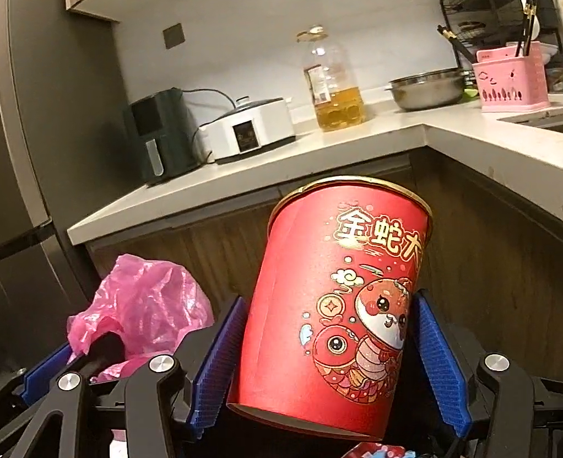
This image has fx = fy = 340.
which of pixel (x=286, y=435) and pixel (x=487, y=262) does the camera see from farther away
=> pixel (x=487, y=262)
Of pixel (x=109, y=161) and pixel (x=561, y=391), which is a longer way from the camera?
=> pixel (x=109, y=161)
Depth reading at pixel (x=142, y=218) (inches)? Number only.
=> 31.2
